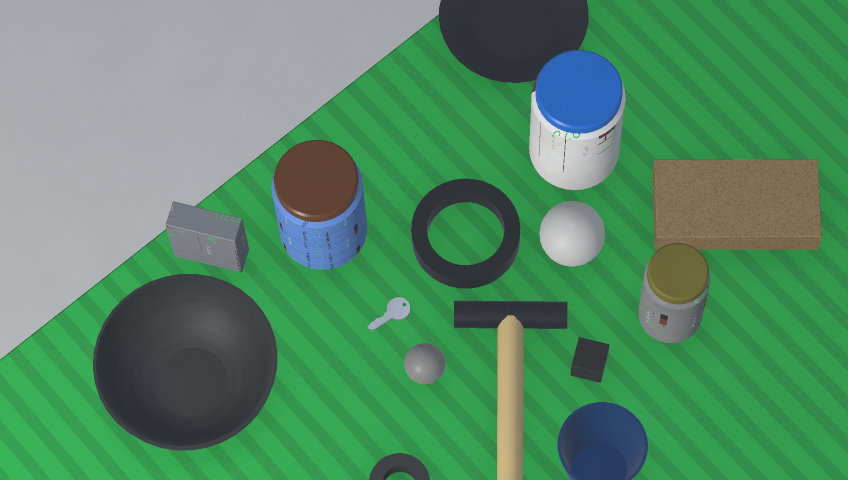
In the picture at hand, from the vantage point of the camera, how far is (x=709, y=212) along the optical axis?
262.4 centimetres

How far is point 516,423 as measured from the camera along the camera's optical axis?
2.562 meters

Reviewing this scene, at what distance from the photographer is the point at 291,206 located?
252.5 cm

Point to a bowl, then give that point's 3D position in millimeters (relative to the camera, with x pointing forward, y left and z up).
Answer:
[185,362], at (2611, 232, -119)

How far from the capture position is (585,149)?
257.3 cm

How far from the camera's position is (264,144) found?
11.213 feet

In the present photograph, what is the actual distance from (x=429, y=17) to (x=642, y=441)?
1.106 meters

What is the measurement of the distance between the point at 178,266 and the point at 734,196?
55.1cm

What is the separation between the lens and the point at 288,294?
263.9 centimetres

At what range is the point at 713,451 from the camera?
2.573 m

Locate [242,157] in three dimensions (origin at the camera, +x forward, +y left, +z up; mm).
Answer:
(3412, 230, 105)

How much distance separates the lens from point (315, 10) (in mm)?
3485

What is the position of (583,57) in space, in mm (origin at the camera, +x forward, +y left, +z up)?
(2561, -152, 174)

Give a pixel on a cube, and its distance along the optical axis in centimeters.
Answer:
(589, 359), 257.7 centimeters

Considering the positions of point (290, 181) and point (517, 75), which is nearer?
point (290, 181)

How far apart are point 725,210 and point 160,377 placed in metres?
0.574

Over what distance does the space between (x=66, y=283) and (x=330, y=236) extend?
87.0 centimetres
